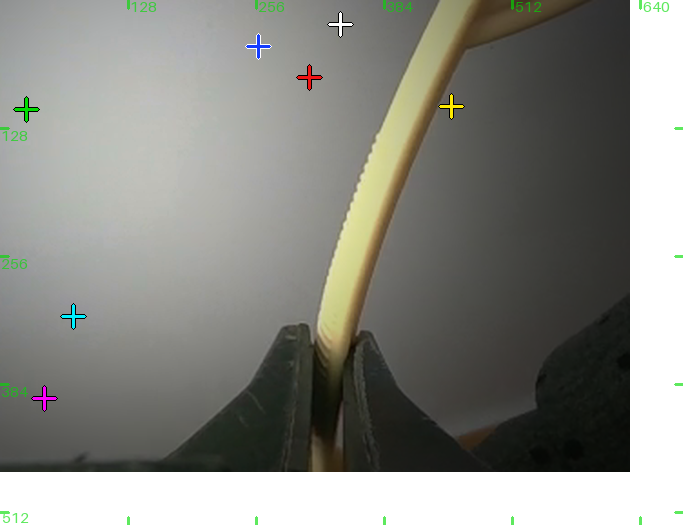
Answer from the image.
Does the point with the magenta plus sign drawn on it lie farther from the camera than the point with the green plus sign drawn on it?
Yes
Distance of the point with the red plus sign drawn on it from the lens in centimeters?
38.5 cm
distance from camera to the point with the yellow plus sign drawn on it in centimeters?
39.0 cm
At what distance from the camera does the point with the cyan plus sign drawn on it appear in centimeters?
57.2 cm
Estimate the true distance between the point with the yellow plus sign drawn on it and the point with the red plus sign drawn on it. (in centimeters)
7.9 cm
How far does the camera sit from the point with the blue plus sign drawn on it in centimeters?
37.4 cm
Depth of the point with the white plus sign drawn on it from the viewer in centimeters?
36.1 cm
